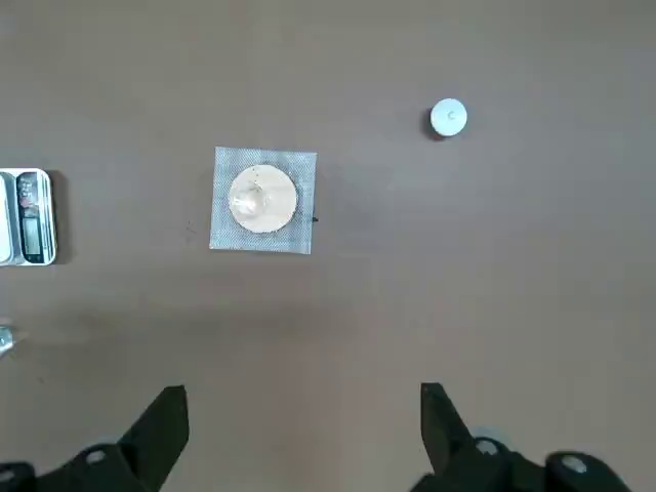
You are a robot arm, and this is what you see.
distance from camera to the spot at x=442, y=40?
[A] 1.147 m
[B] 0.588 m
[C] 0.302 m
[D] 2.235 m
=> B
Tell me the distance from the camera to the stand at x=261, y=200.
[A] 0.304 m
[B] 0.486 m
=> B
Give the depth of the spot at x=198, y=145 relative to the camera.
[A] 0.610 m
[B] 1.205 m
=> A
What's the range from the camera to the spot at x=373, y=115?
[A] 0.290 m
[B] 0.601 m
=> B
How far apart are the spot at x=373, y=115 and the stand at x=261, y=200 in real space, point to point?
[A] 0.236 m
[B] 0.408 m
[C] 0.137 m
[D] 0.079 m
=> A
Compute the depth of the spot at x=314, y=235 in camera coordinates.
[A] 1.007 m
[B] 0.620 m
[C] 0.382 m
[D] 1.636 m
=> B
